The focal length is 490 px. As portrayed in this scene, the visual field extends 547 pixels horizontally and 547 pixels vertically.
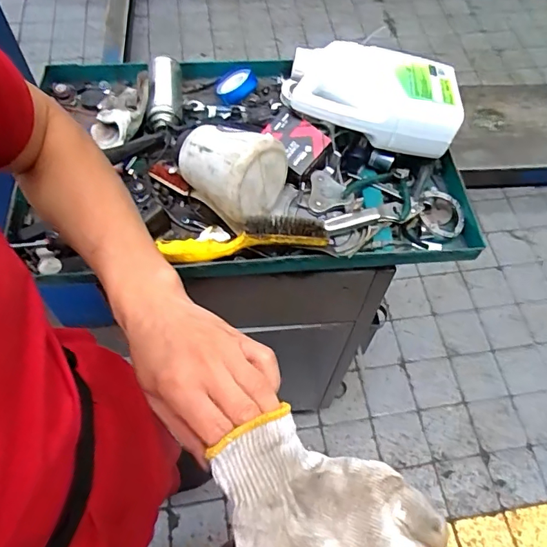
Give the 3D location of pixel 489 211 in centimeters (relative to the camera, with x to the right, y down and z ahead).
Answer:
(86.8, -25.0, 195.1)

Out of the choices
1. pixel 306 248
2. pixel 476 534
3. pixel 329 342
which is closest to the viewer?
pixel 306 248

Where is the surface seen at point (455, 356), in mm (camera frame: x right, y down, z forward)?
(604, 276, 1618)

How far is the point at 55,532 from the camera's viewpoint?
1.228 ft

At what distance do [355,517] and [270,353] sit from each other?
0.13 m

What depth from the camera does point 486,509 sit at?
1.40 m

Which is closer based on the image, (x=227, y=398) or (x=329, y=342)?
(x=227, y=398)

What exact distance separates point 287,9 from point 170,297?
2566mm

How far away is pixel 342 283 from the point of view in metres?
0.76

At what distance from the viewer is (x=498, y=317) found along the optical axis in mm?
1716

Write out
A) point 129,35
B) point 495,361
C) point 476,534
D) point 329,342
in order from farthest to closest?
point 129,35, point 495,361, point 476,534, point 329,342

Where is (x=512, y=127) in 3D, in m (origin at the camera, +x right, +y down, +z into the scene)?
(1.042, -0.637, 2.121)

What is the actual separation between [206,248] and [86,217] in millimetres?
257

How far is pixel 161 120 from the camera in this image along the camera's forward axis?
2.622ft

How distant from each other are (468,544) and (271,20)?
2.44 meters

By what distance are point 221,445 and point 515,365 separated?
1.55m

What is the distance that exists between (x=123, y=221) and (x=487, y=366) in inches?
58.22

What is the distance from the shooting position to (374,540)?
1.032 feet

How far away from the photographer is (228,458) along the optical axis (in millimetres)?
333

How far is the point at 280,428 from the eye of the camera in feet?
1.14

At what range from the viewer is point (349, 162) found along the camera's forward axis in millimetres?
790

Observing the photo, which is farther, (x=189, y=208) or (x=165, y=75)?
(x=165, y=75)

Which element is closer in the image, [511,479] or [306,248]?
[306,248]
